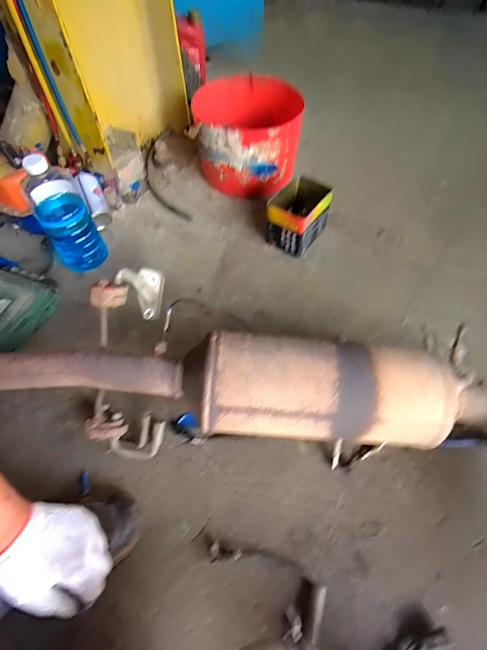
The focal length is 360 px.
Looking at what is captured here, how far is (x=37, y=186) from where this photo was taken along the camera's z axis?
0.68 metres

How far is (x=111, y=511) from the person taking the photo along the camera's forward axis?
0.51m

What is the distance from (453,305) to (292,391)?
0.48 meters

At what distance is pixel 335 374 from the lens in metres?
0.49

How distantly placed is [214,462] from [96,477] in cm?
19.0

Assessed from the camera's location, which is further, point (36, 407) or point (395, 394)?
point (36, 407)

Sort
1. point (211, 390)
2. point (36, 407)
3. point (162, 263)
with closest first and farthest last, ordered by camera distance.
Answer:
1. point (211, 390)
2. point (36, 407)
3. point (162, 263)

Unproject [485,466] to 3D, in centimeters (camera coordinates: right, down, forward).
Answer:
(38.2, 22.4, 57.2)

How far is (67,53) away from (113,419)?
611mm

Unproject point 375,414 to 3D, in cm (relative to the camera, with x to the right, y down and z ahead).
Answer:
(17.6, 12.0, 48.4)

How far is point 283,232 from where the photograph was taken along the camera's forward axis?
784 millimetres

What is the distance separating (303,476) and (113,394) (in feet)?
1.15

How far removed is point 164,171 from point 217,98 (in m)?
0.22

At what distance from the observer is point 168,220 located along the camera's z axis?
88.8cm

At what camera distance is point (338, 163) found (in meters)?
1.11

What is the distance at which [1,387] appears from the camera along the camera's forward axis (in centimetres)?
56.5

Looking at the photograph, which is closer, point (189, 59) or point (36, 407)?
point (36, 407)

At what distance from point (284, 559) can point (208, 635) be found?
5.26 inches

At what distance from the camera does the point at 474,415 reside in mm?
545

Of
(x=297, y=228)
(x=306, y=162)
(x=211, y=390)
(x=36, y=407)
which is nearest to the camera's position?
(x=211, y=390)

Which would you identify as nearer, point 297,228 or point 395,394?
point 395,394

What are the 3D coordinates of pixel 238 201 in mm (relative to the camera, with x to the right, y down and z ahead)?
(-14, -316, 930)

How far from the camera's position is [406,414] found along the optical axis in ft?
1.58
